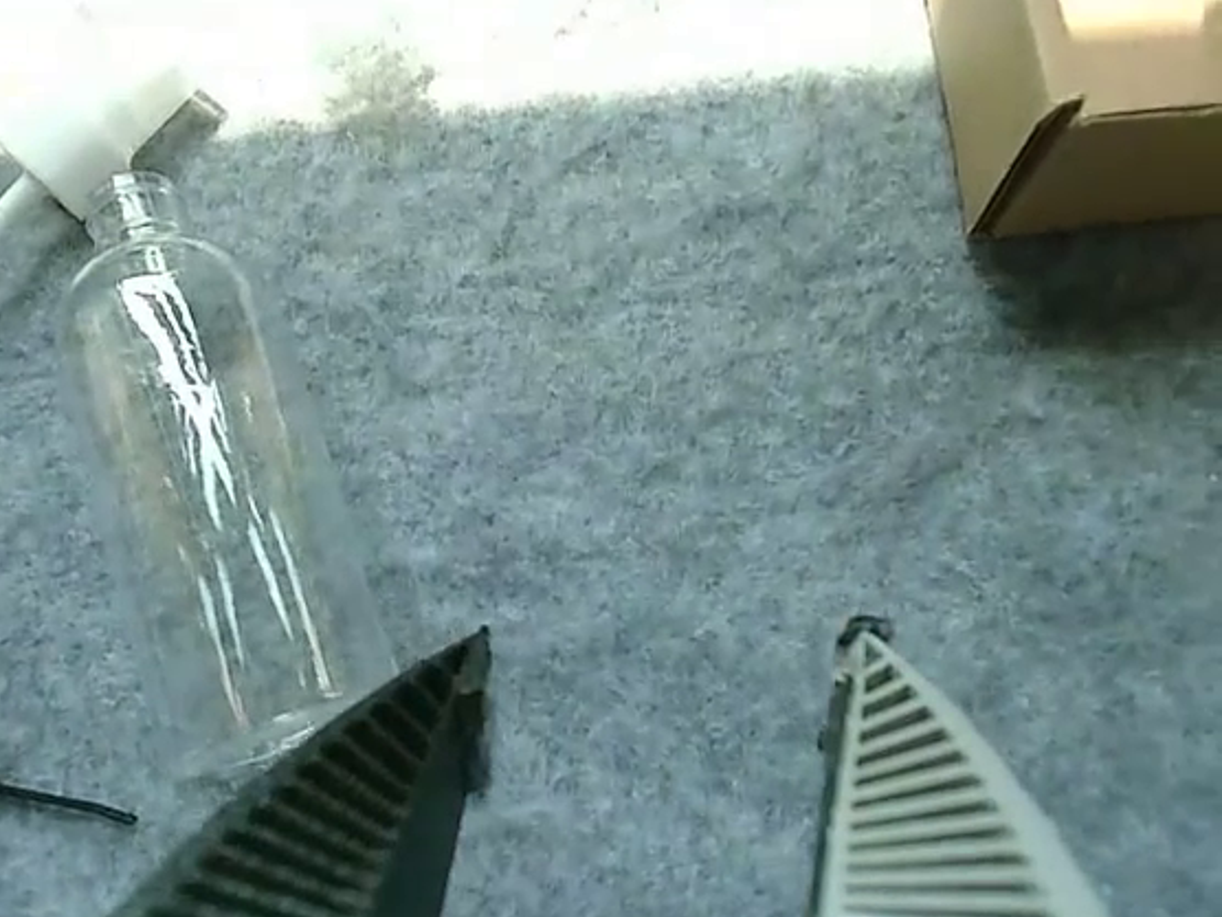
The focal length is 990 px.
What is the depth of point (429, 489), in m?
0.195
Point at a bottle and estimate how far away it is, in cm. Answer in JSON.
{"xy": [234, 546], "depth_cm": 19.9}
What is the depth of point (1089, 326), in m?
0.184
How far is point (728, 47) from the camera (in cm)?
20.4
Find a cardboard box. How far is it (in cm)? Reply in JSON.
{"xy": [1082, 95], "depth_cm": 14.7}
